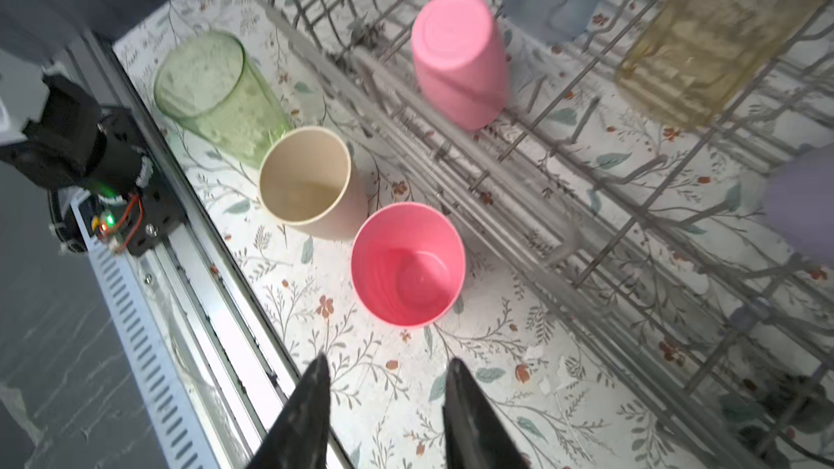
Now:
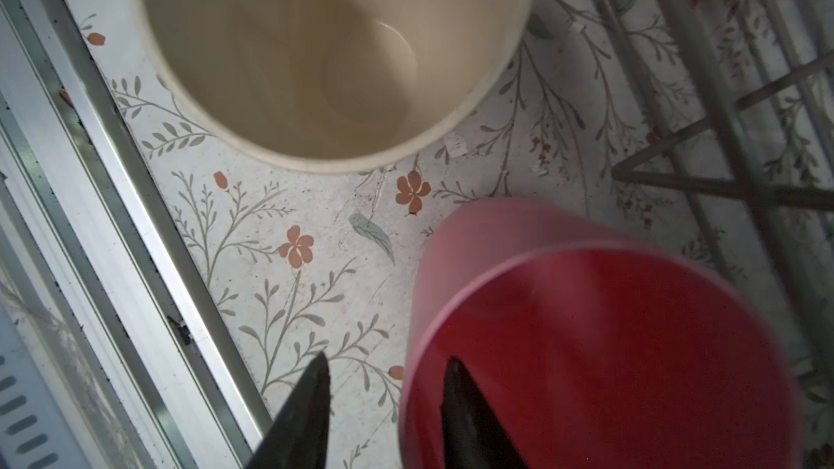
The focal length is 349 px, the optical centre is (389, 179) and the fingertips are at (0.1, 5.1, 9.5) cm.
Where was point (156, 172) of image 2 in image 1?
[255, 289]
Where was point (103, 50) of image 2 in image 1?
[230, 241]
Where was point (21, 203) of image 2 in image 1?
[193, 325]
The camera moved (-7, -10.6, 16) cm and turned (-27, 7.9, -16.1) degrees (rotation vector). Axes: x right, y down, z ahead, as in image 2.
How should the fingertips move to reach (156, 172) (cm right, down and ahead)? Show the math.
Match in image 1: (255, 289)
Lens distortion: small, but non-square pixels can throw off triangulation
Depth by eye ≈ 17.5 cm
Right of the camera = (x − centre x) × depth / focal length = (156 − 389) × 17.5 / 349 = -11.7 cm
Down from the camera = (y − centre y) × depth / focal length = (172 − 179) × 17.5 / 349 = -0.4 cm
Offset = (right, down, depth) − fingertips = (-11.7, -0.4, 17.5) − (0.1, 5.1, 9.5) = (-11.8, -5.5, 8.0) cm
Would the fingertips close on that exact spot? no
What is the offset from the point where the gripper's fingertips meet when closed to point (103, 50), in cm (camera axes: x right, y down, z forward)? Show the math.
Match in image 1: (230, 241)
Lens distortion: small
With the camera's turn undone = (230, 241) rotated by (27, -7.9, 16.1) degrees = (167, 10)
Shift in x = 167 − 103 = 64 px
Pixels from centre = 167 − 389 = -222 px
Depth = (focal length × move right − pixels from centre × move ahead) / shift = (349 × (-7) − (-222) × 16) / 64 = (-2443 − (-3552)) / 64 = 1109 / 64 = 17.3 cm
Right of the camera ≈ -14.2 cm
Down from the camera ≈ -6.0 cm
Offset = (right, down, depth) − fingertips = (-14.2, -6.0, 17.3) − (0.1, 5.1, 9.5) = (-14.3, -11.1, 7.8) cm
Would the fingertips close on that exact spot? no
